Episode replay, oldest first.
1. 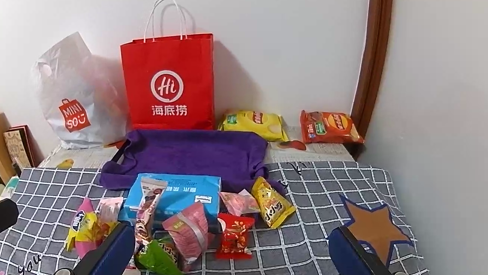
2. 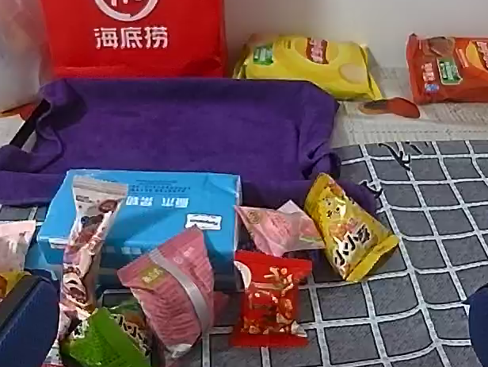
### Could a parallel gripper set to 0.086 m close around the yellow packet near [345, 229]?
Yes

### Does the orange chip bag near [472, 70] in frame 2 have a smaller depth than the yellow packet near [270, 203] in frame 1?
No

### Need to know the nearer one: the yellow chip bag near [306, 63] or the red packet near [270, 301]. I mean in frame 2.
red packet

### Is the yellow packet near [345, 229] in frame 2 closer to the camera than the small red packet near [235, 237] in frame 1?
No

